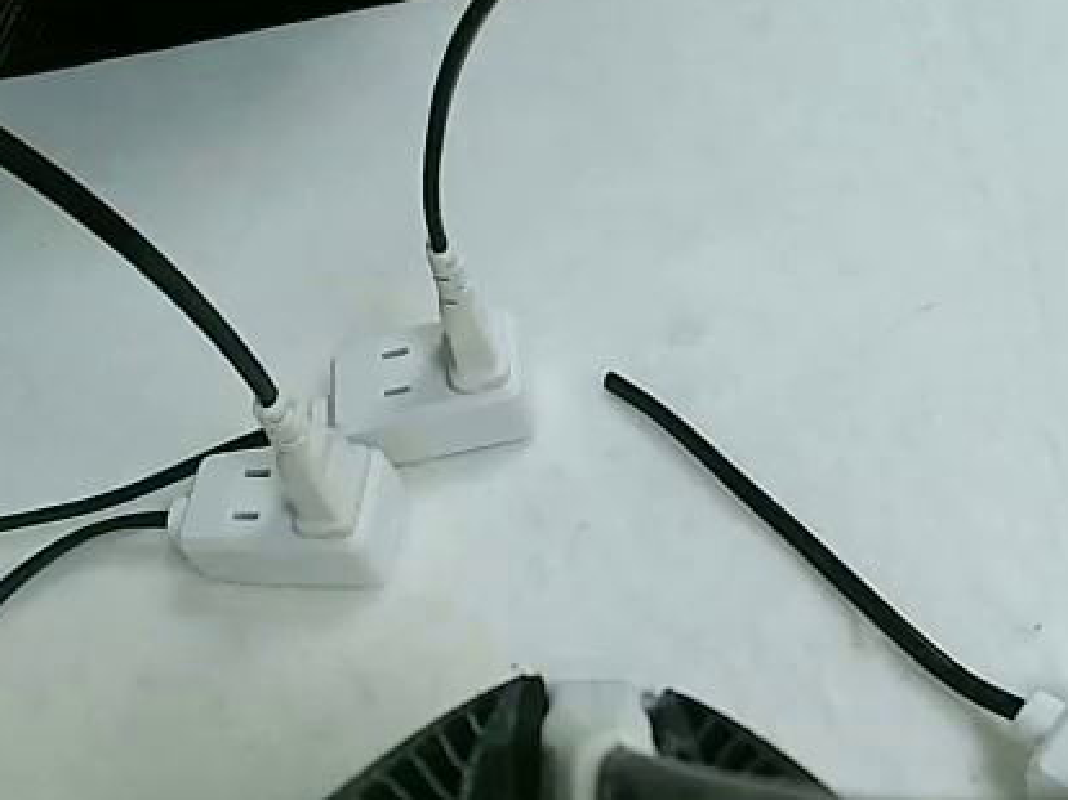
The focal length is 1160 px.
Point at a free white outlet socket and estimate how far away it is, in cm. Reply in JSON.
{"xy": [393, 398], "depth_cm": 27.9}
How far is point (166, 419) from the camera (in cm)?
31.1
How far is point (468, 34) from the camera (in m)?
0.203
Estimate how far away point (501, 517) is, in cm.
28.2
